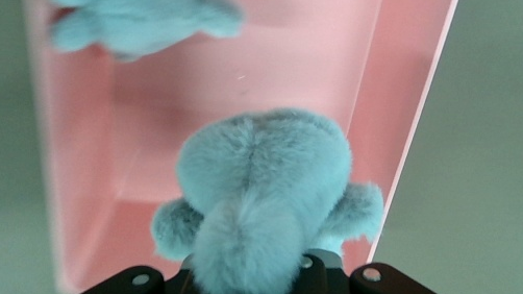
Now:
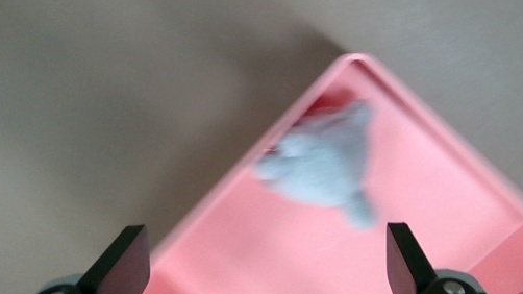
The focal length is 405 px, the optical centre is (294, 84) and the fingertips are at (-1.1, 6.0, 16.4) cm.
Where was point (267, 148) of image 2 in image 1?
[47, 14]
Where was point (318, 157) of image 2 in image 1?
out of view
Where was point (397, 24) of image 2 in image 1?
out of view
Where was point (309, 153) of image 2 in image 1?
out of view
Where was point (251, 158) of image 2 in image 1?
[39, 37]
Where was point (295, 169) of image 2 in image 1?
[102, 16]
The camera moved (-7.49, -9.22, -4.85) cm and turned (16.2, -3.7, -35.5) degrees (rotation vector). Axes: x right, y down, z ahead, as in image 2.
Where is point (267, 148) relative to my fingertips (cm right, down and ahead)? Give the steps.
Match in image 1: (47, 14)
Lens distortion: small
With the camera's turn undone = (47, 14) rotated by (-16.2, 3.7, 35.5) degrees = (138, 11)
Disparity in y = 11 - 148 = -137 px
Pixels from centre = 11 - 84 = -73 px
Depth = (focal length × move down - pixels from centre × move ahead) / disparity = (405 × (-9.22) - (-73) × (-4.85)) / (-137) = (-3734.1 - 354.05) / (-137) = -4088.15 / (-137) = 29.8 cm
Right of the camera = (x - centre x) × depth / focal length = (267 - 294) × 29.8 / 405 = -2.0 cm
Down from the camera = (y - centre y) × depth / focal length = (148 - 84) × 29.8 / 405 = 4.7 cm
Offset = (right, down, depth) - fingertips = (-2.0, 4.7, 29.8) - (-1.1, 6.0, 16.4) = (-0.9, -1.3, 13.4) cm
Between the fingers? no
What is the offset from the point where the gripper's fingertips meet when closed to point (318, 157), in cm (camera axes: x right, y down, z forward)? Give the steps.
Match in image 1: out of view, so can't triangulate
Depth ≈ 30.2 cm
Right of the camera = (x - centre x) × depth / focal length = (318 - 294) × 30.2 / 405 = 1.8 cm
Down from the camera = (y - centre y) × depth / focal length = (157 - 84) × 30.2 / 405 = 5.4 cm
Offset = (right, down, depth) - fingertips = (1.8, 5.4, 30.2) - (-1.1, 6.0, 16.4) = (2.9, -0.6, 13.8) cm
Between the fingers? no
